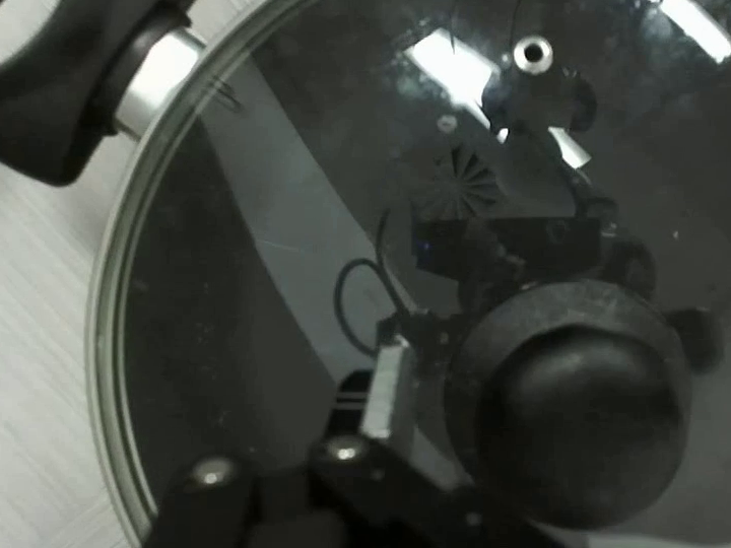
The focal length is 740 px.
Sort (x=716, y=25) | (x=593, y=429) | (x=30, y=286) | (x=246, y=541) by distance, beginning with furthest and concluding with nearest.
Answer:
(x=30, y=286) > (x=716, y=25) > (x=593, y=429) > (x=246, y=541)

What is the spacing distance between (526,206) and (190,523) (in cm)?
11.8

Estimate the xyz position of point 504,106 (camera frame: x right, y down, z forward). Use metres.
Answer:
(0.035, -0.043, 0.187)

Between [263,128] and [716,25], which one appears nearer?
[716,25]

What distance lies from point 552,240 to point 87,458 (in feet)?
0.823

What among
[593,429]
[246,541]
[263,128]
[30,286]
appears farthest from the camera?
[30,286]

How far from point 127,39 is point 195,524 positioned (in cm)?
15.3

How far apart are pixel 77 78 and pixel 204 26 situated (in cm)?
11.5

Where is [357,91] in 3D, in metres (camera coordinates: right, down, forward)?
(-0.001, -0.047, 0.197)

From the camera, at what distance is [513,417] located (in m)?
0.155

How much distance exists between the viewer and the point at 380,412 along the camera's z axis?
13.0 cm

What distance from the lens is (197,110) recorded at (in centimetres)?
21.0

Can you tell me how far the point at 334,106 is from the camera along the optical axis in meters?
0.199

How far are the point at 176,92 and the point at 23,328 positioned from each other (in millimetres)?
180

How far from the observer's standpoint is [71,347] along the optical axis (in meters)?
0.343

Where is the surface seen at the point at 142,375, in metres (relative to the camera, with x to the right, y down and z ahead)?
(-0.062, 0.029, 0.221)

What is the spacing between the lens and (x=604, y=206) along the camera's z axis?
0.185m

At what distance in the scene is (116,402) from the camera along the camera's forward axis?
0.222 m

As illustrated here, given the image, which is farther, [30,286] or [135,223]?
[30,286]

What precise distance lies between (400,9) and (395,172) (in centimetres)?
4.1

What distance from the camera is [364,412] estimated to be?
0.438 feet

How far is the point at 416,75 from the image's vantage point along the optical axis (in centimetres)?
19.2
